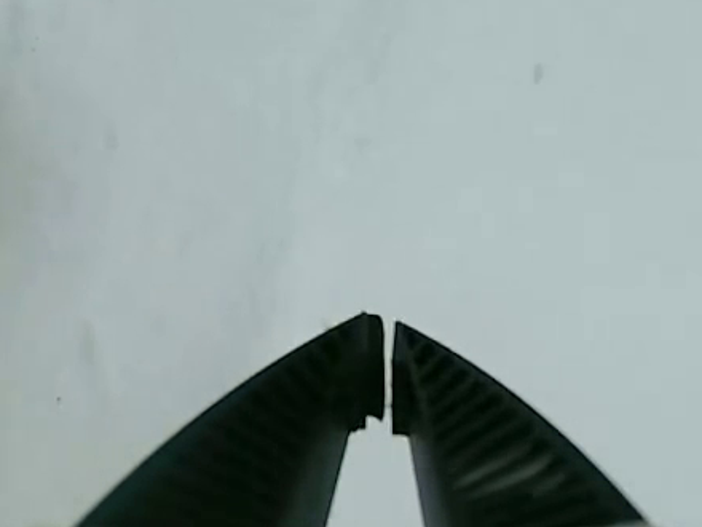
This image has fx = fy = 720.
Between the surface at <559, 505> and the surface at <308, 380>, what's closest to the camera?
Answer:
Pretty sure it's the surface at <559, 505>.
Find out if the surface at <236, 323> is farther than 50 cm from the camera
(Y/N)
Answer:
N
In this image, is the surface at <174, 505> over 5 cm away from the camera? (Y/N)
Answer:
Y
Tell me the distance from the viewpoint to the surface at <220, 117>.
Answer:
The surface at <220, 117> sits about 23.7 cm away.
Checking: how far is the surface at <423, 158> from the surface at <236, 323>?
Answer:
Approximately 9.0 cm.
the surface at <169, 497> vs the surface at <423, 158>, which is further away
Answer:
The surface at <423, 158> is the farther one.
